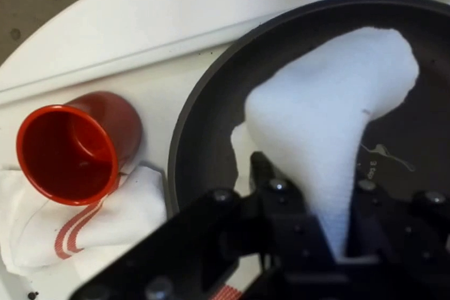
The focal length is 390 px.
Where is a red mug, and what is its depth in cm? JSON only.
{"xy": [78, 137], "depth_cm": 40.6}
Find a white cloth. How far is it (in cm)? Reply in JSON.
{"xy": [47, 229], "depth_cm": 40.0}
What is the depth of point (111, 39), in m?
0.381
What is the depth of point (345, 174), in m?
0.127
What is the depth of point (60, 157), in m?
0.388
